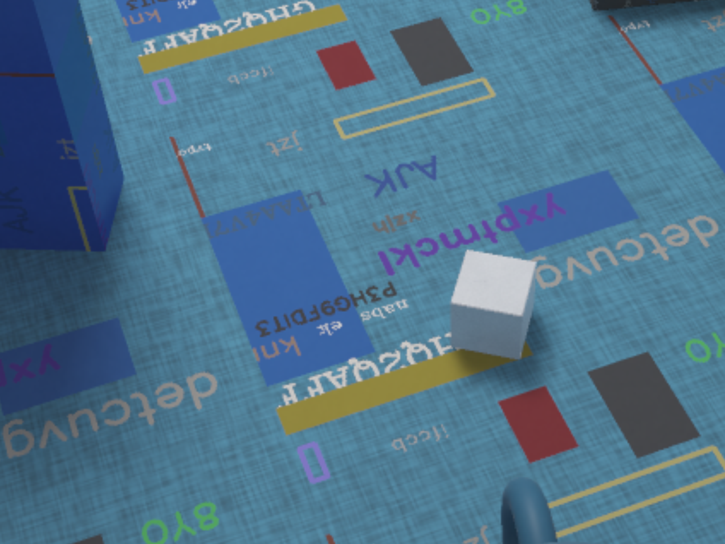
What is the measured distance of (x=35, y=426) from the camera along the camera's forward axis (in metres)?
0.483

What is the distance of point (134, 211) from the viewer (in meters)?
0.545

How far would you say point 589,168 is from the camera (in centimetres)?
54.8

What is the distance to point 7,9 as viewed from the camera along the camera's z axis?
44.5 cm

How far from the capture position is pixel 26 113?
0.479 metres

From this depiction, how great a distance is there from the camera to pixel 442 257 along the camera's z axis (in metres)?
0.523

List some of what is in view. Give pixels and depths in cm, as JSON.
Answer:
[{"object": "cube", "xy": [493, 305], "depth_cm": 47.5}]

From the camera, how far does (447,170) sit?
1.809ft

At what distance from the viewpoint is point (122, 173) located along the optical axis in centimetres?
55.2
